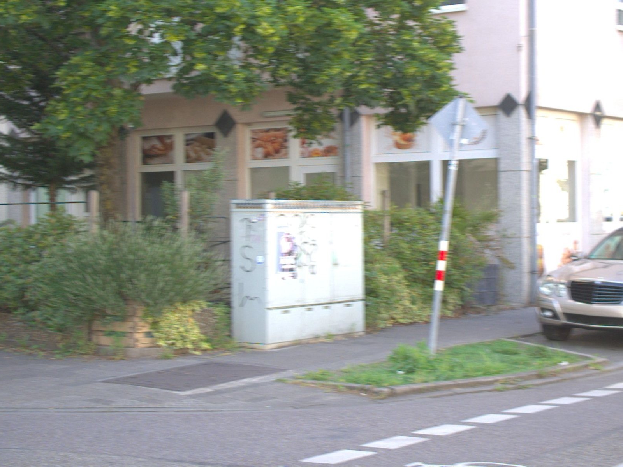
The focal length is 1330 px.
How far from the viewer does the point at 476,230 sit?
19817mm

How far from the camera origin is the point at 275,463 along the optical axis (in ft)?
27.4

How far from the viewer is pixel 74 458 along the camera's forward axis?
8.68 m

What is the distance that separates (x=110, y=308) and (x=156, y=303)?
1.60 feet

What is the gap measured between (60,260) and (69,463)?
20.7 feet

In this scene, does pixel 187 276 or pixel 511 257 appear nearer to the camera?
pixel 187 276

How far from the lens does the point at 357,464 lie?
27.1 ft

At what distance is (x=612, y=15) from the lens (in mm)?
23485

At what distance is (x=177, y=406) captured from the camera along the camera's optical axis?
1126cm

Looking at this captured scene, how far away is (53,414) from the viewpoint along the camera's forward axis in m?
10.9

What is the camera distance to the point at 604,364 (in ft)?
45.2

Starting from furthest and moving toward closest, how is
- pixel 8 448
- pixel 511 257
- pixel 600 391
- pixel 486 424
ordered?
1. pixel 511 257
2. pixel 600 391
3. pixel 486 424
4. pixel 8 448

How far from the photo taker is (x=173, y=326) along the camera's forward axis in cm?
1414

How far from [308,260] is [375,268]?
200cm

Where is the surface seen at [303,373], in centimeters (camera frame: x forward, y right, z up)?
(1298, -7, -135)

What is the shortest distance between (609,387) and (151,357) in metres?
4.73

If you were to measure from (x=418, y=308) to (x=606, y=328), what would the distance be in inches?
127

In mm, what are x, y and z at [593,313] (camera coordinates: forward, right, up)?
(15320, 3225, -914)

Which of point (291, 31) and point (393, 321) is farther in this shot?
point (393, 321)

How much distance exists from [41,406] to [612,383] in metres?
5.42

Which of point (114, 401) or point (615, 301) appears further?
point (615, 301)

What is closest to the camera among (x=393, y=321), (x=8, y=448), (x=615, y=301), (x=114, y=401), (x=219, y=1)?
(x=8, y=448)

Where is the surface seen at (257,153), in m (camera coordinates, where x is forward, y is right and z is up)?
(24.69, -0.99, 1.48)
